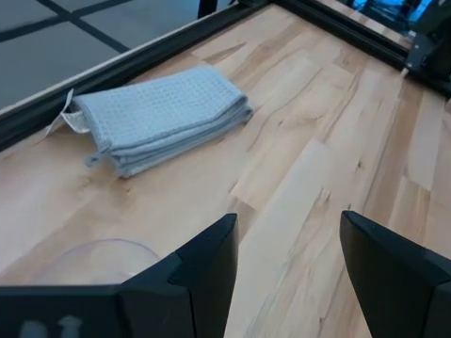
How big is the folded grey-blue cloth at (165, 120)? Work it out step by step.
Physical span ≈ 17.0 cm
Endpoints: (93, 138), (247, 101)
Span in the image = √((247 − 93)² + (138 − 101)²) = 158 px
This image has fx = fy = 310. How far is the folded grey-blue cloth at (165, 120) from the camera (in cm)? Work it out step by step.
Distance = focal length × physical span ÷ span in the image = 310 × 17.0 ÷ 158 = 33.4 cm
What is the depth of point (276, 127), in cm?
40.3
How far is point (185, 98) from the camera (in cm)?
36.0
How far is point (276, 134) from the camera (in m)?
0.395
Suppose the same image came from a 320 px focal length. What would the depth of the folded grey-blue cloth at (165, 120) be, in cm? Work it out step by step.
Distance = focal length × physical span ÷ span in the image = 320 × 17.0 ÷ 158 = 34.4 cm
